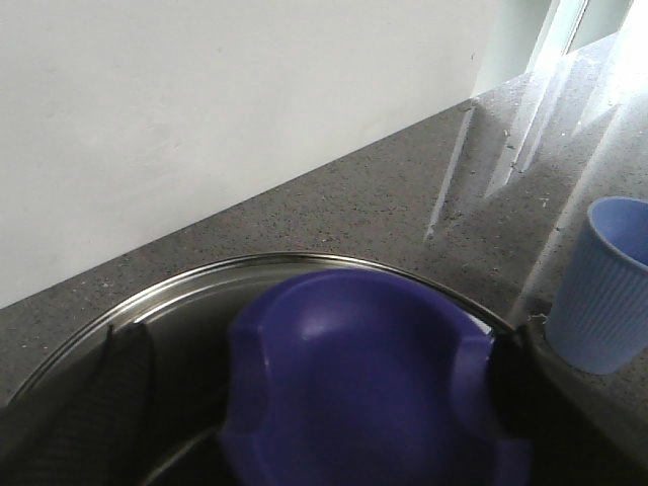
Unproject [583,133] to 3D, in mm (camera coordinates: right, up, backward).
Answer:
(331, 114, -643)

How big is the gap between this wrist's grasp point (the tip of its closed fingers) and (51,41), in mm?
247

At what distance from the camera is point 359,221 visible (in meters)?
0.444

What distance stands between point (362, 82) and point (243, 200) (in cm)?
17.0

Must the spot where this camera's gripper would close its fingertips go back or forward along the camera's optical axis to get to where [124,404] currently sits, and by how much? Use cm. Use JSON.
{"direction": "back", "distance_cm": 1.9}

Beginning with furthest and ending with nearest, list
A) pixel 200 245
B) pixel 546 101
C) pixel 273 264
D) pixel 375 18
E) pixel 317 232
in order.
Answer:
pixel 546 101 > pixel 375 18 > pixel 317 232 > pixel 200 245 > pixel 273 264

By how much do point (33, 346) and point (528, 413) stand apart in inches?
12.02

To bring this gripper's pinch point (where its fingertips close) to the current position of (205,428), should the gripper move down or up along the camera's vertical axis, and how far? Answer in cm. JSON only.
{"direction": "down", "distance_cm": 4.9}

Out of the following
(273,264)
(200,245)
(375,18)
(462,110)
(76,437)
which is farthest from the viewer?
(462,110)

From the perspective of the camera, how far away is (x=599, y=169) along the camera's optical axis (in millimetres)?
574

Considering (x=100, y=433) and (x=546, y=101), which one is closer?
(x=100, y=433)

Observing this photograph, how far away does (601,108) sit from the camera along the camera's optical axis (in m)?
0.708

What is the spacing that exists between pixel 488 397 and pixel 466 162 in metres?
0.464

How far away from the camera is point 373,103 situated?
53.1 cm

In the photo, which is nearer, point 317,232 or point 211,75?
point 211,75

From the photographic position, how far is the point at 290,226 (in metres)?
0.423

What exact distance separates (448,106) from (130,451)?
629 millimetres

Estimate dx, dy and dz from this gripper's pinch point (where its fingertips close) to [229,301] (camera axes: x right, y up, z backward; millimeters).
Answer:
(-37, 2, -79)

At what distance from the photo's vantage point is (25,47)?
26.1 cm

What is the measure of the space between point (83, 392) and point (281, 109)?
37.0 cm

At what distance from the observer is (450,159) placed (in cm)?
54.8

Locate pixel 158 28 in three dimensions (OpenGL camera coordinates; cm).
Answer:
(-10.2, 11.9, -30.9)

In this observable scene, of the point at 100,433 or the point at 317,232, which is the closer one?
the point at 100,433

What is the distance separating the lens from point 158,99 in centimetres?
33.5

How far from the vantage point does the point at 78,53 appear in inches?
11.11

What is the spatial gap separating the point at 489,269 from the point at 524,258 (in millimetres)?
40

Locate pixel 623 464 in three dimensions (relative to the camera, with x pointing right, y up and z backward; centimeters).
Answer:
(4.1, -3.3, -7.0)
